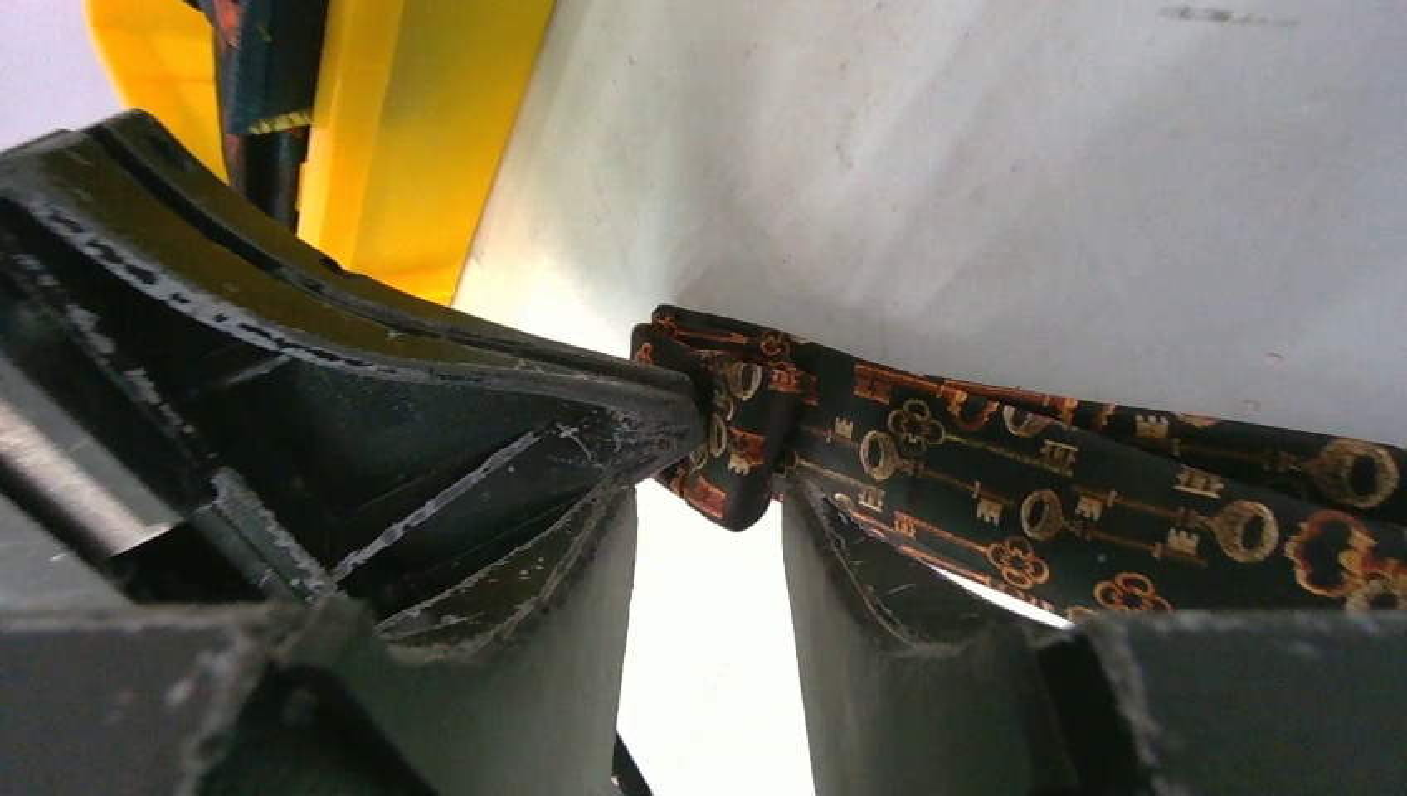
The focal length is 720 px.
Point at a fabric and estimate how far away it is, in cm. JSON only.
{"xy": [1100, 506], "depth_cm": 11.9}
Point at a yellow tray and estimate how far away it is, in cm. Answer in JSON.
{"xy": [427, 58], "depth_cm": 18.4}
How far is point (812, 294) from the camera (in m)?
0.17
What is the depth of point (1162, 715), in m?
0.03
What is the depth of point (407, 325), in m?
0.14
